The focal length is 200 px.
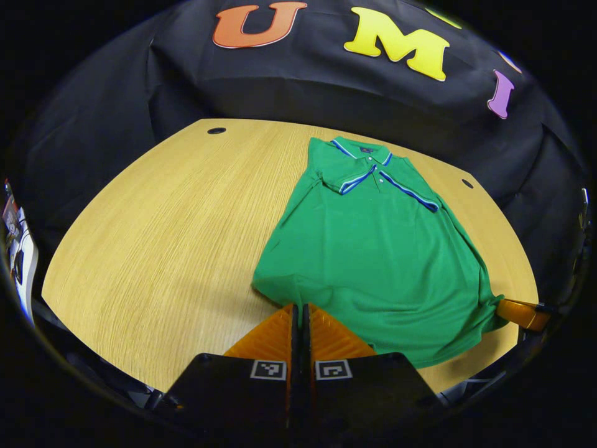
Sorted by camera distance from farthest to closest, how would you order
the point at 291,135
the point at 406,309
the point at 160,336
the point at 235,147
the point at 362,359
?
the point at 291,135 > the point at 235,147 > the point at 406,309 > the point at 160,336 > the point at 362,359

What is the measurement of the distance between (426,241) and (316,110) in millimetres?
527

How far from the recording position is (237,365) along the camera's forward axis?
63 mm

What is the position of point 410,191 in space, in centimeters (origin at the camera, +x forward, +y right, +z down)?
(34.3, 22.1, -7.3)

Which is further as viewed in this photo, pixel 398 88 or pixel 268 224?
pixel 398 88

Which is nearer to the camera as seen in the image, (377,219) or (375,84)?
(377,219)

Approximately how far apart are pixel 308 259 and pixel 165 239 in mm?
184

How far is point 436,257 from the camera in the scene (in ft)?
0.777

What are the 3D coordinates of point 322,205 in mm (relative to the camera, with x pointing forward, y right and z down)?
(289, 35, -31)

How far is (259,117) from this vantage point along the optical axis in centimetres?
56.5

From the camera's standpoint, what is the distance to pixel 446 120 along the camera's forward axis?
43.5 cm

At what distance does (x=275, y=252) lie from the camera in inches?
8.76

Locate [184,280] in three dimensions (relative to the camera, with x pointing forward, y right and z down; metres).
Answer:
(0.182, -0.124, 0.069)

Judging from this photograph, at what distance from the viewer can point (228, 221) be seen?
9.83 inches

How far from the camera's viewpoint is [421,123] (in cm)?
47.9

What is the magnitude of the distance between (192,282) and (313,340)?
149mm

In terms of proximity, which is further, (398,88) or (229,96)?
(229,96)

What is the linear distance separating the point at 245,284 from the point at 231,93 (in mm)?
647

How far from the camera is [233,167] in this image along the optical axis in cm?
34.1

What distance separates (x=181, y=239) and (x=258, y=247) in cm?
10.1

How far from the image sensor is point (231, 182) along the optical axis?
307 mm

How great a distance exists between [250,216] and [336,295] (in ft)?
0.514

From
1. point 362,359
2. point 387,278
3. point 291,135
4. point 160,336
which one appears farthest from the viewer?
point 291,135
